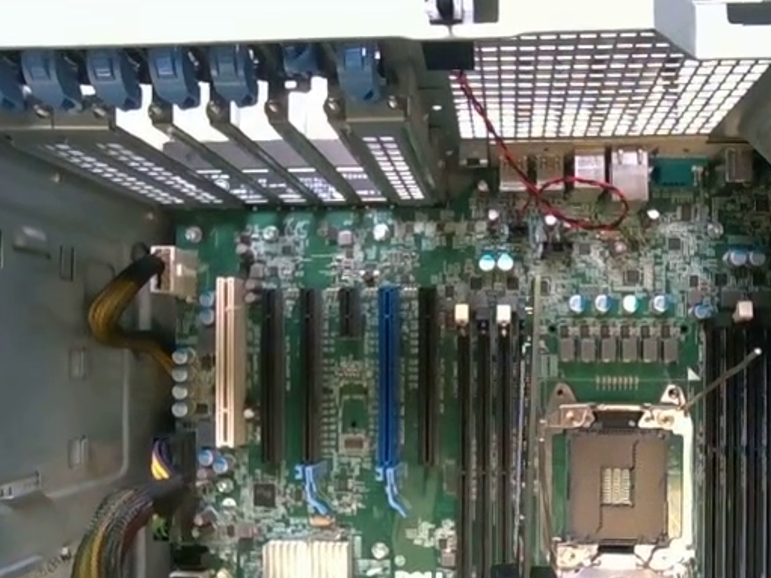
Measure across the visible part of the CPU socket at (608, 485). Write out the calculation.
Real size ≈ 7.2 cm
Edges: (551, 485), (693, 485)
Size in pixels = 693 - 551 = 142 px
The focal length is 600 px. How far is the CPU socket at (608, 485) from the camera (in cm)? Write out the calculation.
Depth = focal length · real size / size in pixels = 600 · 7.2 / 142 = 30.4 cm
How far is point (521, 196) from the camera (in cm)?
30.1
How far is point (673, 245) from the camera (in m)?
0.301
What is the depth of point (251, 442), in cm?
31.2
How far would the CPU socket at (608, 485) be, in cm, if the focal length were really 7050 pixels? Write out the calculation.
Depth = focal length · real size / size in pixels = 7050 · 7.2 / 142 = 357.5 cm
